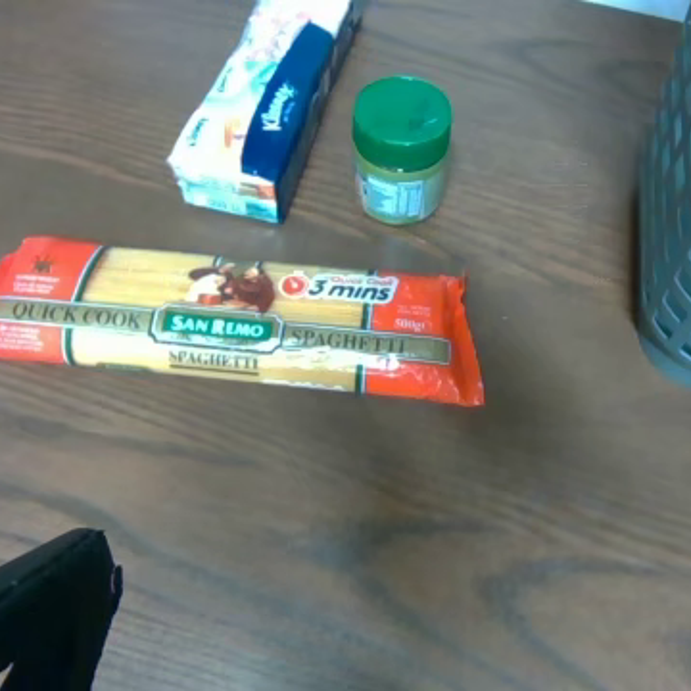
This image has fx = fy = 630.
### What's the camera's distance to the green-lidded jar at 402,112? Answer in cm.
40.6

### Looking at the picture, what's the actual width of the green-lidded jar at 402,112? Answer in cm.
6.0

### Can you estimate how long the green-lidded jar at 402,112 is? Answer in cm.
9.9

